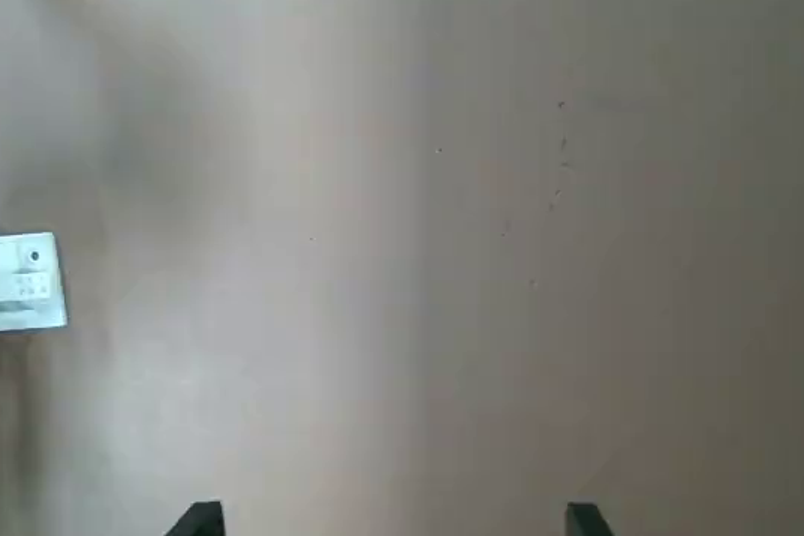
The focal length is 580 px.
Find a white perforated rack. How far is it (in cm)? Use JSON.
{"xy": [5, 277], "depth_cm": 60.9}
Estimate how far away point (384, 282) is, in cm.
59.4
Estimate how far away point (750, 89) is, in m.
0.55
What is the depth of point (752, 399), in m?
0.58
